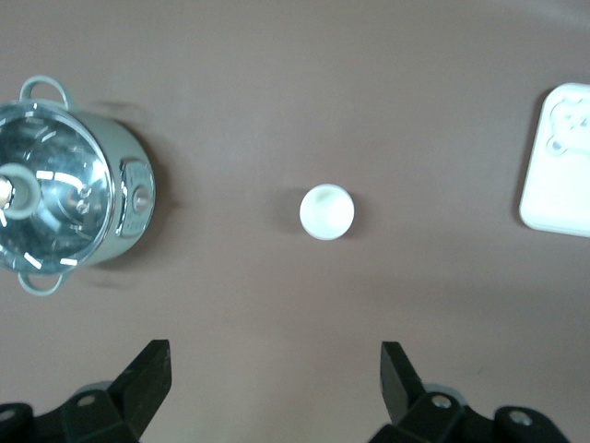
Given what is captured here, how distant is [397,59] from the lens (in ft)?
1.825

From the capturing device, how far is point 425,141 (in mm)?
568

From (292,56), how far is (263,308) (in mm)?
421

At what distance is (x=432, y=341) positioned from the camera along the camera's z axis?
606 millimetres

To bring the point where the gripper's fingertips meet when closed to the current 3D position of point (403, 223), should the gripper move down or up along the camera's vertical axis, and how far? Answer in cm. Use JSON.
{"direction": "up", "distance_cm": 6.5}

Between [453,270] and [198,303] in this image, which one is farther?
[198,303]

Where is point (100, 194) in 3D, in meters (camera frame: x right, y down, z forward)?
(-0.310, -0.049, 0.559)

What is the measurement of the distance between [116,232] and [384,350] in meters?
0.470

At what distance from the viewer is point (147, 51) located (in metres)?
0.586

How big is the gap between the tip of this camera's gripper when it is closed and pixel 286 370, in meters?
0.510

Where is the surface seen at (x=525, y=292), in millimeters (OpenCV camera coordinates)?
(375, 110, 583)

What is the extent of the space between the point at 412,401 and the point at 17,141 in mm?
625

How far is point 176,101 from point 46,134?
19.9 centimetres

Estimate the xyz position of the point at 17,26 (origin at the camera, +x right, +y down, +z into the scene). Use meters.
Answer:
(-0.470, -0.334, 0.598)

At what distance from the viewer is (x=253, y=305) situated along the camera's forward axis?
2.050 ft

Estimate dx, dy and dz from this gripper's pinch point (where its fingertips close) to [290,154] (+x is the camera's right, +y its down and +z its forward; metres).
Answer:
(-0.001, -0.179, 0.424)

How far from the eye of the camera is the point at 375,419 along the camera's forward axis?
0.632 meters

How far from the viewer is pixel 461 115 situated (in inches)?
22.00

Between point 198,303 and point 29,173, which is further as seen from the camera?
point 198,303

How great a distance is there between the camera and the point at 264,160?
593mm

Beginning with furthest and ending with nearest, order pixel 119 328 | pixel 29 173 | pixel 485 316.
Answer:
pixel 119 328 > pixel 485 316 > pixel 29 173

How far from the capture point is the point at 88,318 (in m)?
0.654

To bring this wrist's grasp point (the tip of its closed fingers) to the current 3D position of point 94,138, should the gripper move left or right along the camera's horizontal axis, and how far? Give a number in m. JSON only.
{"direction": "left", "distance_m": 0.262}

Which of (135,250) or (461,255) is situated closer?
(461,255)

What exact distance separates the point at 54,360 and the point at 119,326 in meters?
0.152

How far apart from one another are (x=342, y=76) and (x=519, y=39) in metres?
0.271

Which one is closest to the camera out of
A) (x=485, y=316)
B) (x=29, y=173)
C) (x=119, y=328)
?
(x=29, y=173)
